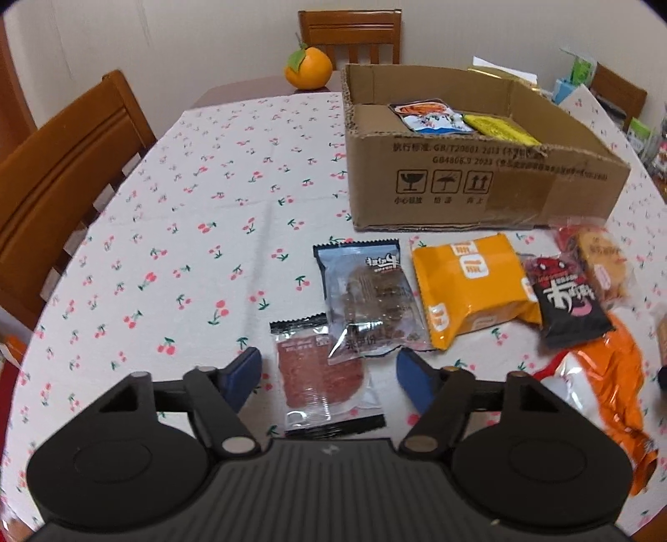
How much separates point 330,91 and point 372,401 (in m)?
0.48

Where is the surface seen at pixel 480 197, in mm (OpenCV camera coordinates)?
(105, -58, 195)

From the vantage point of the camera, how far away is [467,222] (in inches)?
8.42

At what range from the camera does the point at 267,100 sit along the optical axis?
0.43 metres

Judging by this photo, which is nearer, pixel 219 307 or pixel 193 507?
pixel 193 507

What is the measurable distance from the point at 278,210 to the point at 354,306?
0.386 ft

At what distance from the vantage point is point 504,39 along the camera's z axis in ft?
2.80

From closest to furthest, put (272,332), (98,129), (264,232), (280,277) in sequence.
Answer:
(272,332) < (280,277) < (264,232) < (98,129)

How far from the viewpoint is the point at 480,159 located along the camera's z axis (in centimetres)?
17.0

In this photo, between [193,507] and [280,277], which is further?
[280,277]

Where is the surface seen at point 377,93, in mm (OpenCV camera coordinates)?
(61, -244, 350)

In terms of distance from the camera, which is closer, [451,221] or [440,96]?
[451,221]

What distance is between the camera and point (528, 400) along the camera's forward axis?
0.08m

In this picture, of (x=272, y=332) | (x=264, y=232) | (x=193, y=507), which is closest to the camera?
(x=193, y=507)

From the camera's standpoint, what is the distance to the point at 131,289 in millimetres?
202

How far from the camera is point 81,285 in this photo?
208 mm

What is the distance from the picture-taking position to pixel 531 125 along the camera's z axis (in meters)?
0.30

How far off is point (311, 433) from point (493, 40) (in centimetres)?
147.5

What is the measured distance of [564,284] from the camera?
0.16 metres

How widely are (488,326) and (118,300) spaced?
258mm

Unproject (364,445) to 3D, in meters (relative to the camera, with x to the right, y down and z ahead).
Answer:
(0.007, 0.036, 0.060)

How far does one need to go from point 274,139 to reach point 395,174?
205mm

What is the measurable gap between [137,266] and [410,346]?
8.33 inches
